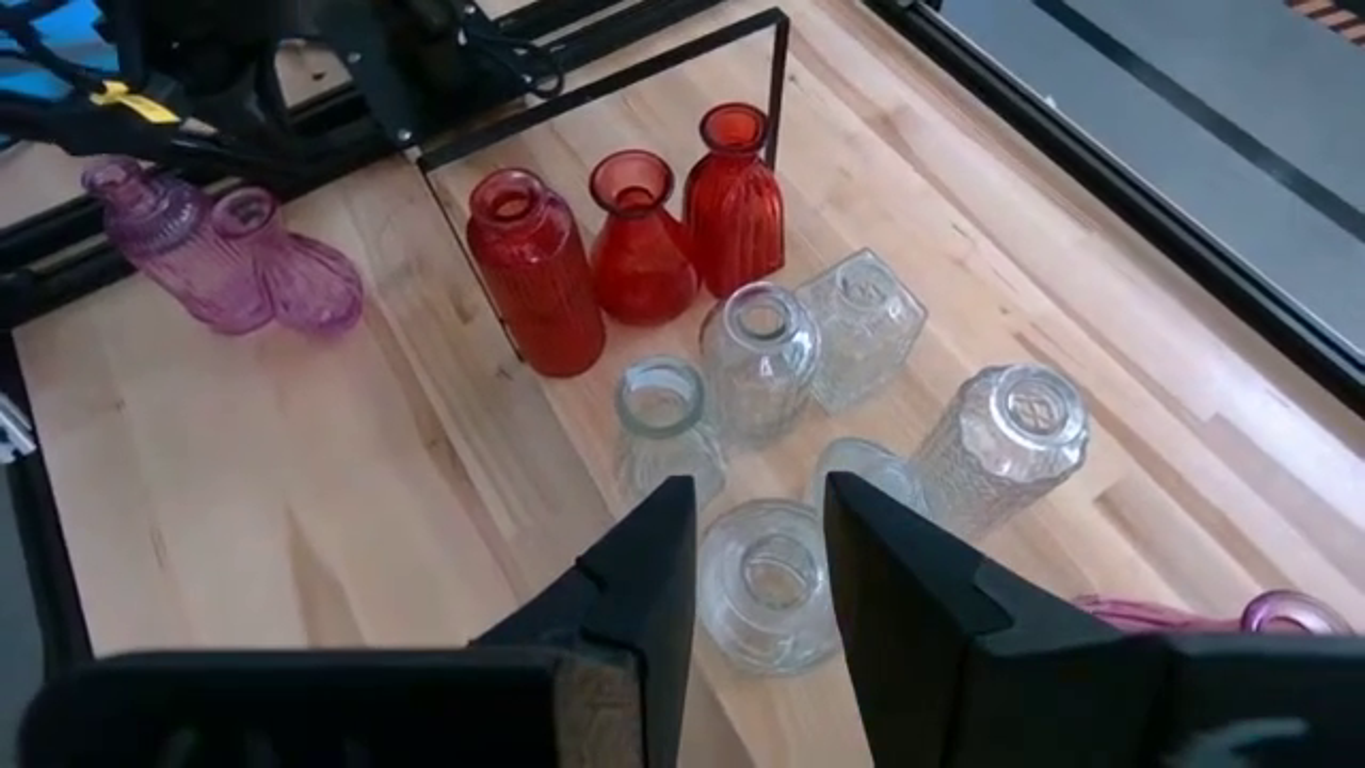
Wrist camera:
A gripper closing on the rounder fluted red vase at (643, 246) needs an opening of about fifty-two millimetres.
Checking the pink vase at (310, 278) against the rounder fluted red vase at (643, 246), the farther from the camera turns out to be the pink vase.
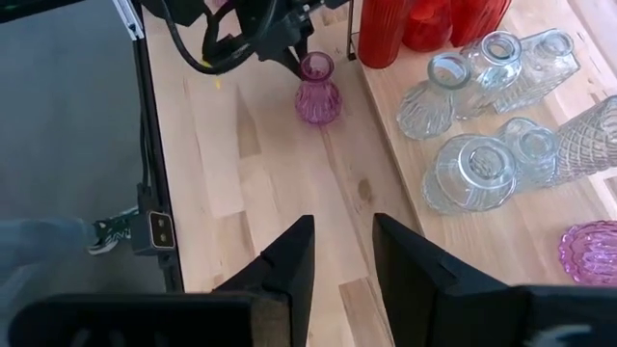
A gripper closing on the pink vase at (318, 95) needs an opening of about forty-nine millimetres.
